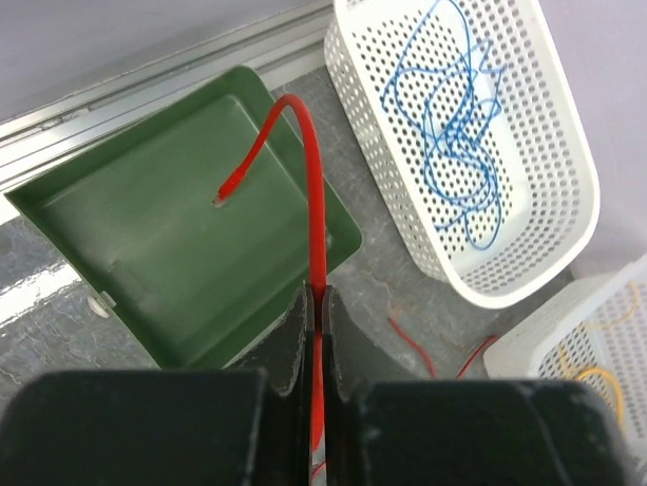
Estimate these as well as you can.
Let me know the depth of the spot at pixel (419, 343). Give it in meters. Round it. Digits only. 0.46
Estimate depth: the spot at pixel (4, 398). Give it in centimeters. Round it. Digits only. 31
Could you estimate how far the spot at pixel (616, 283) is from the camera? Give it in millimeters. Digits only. 442
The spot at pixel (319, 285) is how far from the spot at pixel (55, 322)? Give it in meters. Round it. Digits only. 0.28
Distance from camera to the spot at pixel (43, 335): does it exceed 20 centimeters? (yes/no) yes
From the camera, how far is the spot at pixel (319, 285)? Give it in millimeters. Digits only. 142
